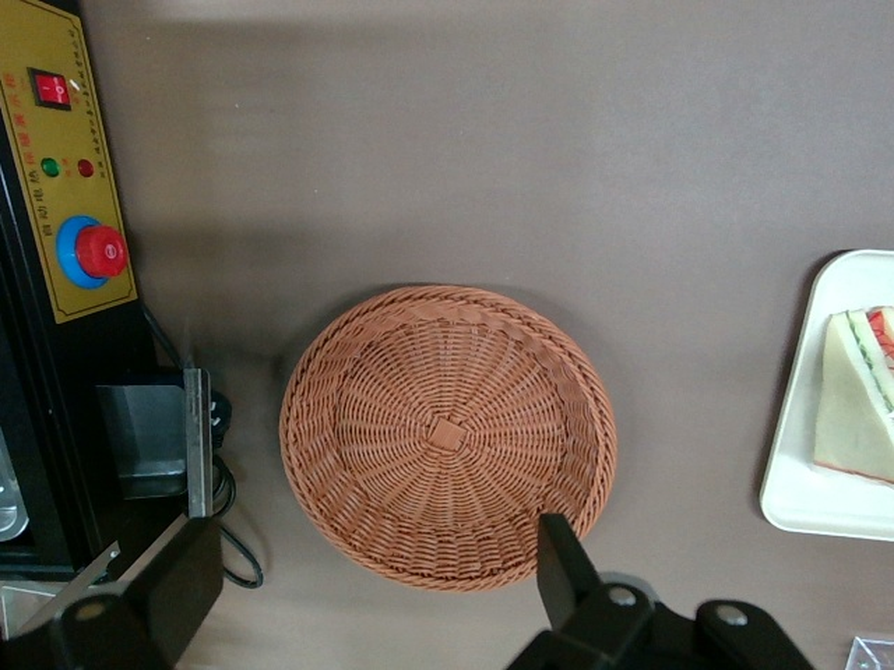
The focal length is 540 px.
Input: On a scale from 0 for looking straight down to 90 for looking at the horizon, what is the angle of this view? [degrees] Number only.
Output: 17
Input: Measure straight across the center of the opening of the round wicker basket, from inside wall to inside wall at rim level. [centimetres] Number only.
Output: 27.4
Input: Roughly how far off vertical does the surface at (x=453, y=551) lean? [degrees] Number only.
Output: 40
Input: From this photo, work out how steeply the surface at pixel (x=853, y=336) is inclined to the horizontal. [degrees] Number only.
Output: 53
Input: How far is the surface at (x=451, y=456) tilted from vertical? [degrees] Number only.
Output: 89
